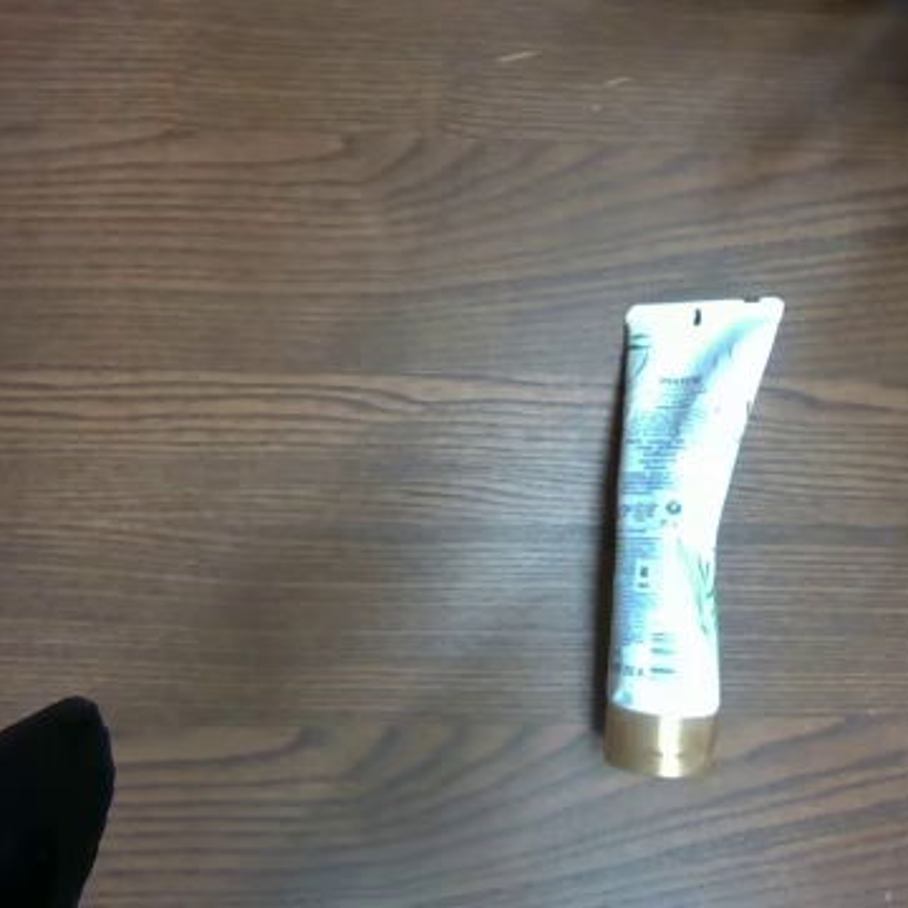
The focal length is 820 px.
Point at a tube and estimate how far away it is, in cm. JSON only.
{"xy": [699, 341], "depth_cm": 37.3}
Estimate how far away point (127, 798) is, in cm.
36.1
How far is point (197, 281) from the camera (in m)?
0.394
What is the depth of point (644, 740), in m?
0.340
